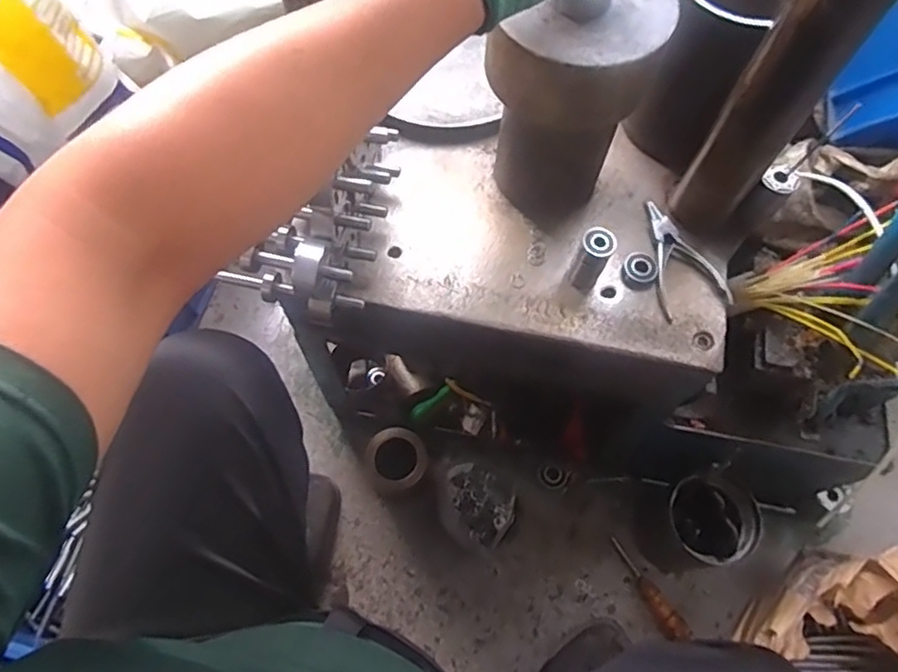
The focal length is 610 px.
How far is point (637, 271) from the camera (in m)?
0.618
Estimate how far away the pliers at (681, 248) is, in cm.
63.2
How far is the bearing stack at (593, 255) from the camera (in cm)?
60.3
